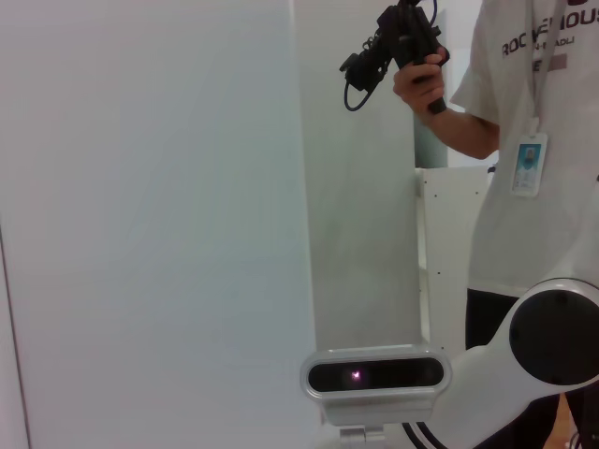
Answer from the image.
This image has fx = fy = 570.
Could you estimate how far point 94,398 is from the camera, in metres?
Answer: Approximately 0.77 m.
What's the z-distance of point 317,237 from the camera, in metres?
Answer: Approximately 1.86 m.
In this picture, how far from the camera is point 338,181, in metres?
Answer: Approximately 1.86 m.
For this image, determine the depth of point 198,92. In metres, please.
Answer: Approximately 0.72 m.
